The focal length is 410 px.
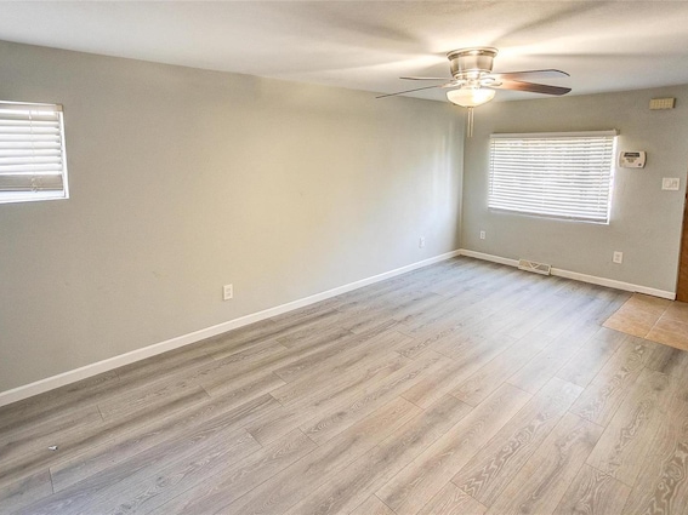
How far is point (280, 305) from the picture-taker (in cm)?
402

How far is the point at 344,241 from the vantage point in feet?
14.7

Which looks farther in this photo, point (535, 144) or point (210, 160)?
point (535, 144)

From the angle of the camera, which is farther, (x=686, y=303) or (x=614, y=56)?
(x=686, y=303)

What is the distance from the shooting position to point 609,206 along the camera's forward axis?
15.2ft

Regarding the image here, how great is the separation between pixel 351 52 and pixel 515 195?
11.9 ft

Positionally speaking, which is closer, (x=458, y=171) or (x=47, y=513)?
(x=47, y=513)

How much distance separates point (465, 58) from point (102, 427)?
3.12 metres

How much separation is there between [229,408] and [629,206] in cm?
453

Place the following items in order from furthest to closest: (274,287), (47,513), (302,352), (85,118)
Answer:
1. (274,287)
2. (302,352)
3. (85,118)
4. (47,513)

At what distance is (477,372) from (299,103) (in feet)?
9.04

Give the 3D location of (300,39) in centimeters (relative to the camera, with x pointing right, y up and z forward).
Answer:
(-25, 124, 232)

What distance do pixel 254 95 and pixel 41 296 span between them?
7.13 ft

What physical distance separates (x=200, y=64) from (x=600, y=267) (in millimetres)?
4678

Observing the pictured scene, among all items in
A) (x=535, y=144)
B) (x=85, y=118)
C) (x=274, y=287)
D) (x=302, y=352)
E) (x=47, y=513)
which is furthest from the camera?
(x=535, y=144)

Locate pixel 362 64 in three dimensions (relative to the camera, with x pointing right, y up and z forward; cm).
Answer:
(13, 140, 298)

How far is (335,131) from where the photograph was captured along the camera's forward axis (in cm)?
415

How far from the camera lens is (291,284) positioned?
408cm

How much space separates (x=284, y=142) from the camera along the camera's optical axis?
3.73m

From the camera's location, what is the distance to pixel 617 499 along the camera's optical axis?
188 cm

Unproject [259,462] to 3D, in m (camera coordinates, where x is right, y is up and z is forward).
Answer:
(-0.44, -1.05, 2.11)

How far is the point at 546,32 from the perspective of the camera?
7.25 ft

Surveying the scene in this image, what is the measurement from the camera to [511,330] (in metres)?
3.64
